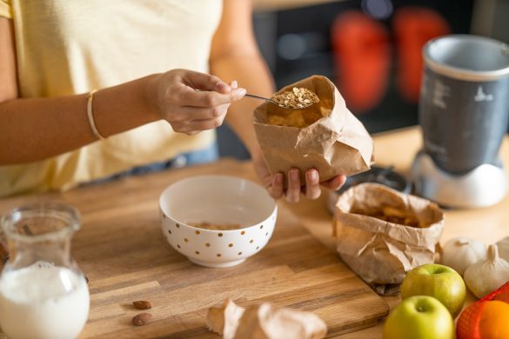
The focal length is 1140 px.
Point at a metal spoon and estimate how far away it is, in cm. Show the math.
Position in the image: (279, 104)
Endpoints: (245, 96), (311, 104)
Apparent size = sqrt((311 - 245)^2 + (104 - 96)^2) = 66 px
Physical size: about 8.5 cm
Distance = focal length * physical size / apparent size = 1140 * 8.5 / 66 = 146.8 cm
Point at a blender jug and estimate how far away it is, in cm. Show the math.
Position in the image: (462, 120)
Endpoints: (458, 205), (467, 35)
Apparent size = sqrt((467 - 458)^2 + (205 - 35)^2) = 170 px
Physical size: about 24.7 cm
Distance = focal length * physical size / apparent size = 1140 * 24.7 / 170 = 165.6 cm
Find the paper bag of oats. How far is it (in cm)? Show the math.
Position in the image: (313, 133)
Endpoints: (254, 114), (372, 152)
Apparent size = sqrt((372 - 254)^2 + (152 - 114)^2) = 124 px
Physical size: about 15.9 cm
Distance = focal length * physical size / apparent size = 1140 * 15.9 / 124 = 146.2 cm
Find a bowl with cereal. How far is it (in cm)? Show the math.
Position in the image: (217, 219)
Endpoints: (160, 215), (275, 222)
Apparent size = sqrt((275 - 160)^2 + (222 - 215)^2) = 115 px
Physical size: about 15.9 cm
Distance = focal length * physical size / apparent size = 1140 * 15.9 / 115 = 157.6 cm
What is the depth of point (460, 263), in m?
1.484
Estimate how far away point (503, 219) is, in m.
1.638
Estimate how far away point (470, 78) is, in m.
1.582
